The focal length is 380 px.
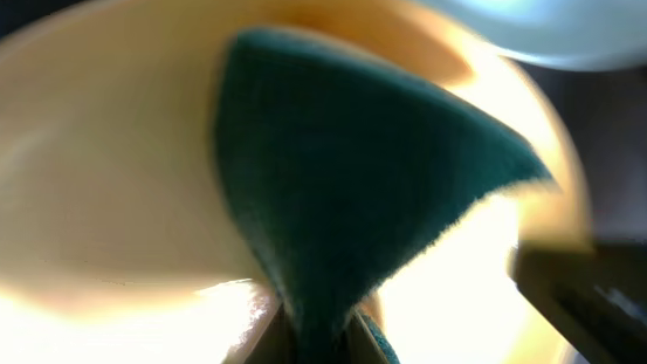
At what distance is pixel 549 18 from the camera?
0.365ft

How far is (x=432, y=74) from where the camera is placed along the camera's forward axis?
0.11m

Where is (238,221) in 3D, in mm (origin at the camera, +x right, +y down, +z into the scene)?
(-24, 11, 108)

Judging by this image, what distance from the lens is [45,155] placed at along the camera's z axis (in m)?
0.09

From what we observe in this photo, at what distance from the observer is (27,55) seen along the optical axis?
3.10 inches

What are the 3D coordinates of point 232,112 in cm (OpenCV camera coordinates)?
(-2.4, -1.8, 10.0)

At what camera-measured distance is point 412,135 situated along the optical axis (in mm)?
113

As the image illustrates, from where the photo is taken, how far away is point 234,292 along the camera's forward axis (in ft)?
0.37

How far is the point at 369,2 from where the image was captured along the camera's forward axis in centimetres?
9.4

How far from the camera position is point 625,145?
0.14 metres

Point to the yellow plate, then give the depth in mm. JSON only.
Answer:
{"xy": [77, 189], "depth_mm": 96}

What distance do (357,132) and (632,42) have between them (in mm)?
96

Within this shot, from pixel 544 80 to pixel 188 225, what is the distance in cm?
11.6

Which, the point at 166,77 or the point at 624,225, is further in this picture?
the point at 624,225

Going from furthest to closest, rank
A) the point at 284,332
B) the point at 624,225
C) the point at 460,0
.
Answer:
the point at 624,225 > the point at 460,0 > the point at 284,332

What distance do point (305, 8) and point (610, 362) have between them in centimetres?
12.8

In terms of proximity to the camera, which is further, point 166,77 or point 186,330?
point 186,330
